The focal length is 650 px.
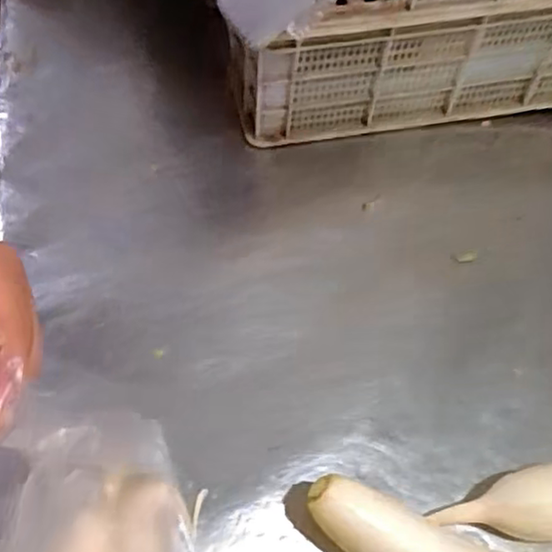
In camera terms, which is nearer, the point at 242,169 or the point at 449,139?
the point at 242,169

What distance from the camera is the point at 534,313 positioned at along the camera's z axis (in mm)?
705

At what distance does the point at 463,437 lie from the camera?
24.07 inches

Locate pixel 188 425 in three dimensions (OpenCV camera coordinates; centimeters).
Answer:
(-8.0, 13.6, 57.7)

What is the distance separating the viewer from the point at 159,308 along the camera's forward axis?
65.0cm

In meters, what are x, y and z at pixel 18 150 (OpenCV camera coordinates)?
(-0.300, -0.145, 0.750)

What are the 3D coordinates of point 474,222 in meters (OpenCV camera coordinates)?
(0.223, -0.059, 0.762)

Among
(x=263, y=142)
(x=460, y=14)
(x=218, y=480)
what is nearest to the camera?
(x=218, y=480)

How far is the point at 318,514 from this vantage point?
20.04 inches

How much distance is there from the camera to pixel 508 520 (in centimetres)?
54.4

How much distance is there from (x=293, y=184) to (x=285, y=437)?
299 mm

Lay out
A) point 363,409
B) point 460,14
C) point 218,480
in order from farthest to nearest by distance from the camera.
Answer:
point 460,14
point 363,409
point 218,480

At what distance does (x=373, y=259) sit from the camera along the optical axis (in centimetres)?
71.7

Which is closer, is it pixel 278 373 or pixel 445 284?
pixel 278 373

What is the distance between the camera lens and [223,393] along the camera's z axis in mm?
605

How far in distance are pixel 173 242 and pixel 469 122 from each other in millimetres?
407

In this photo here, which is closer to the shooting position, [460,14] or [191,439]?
[191,439]

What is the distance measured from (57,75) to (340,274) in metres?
0.425

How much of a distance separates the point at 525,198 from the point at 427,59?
0.201m

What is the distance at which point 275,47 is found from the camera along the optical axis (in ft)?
2.211

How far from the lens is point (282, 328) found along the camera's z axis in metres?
0.658

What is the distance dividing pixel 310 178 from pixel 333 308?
170 millimetres

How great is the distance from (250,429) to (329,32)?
0.399 m
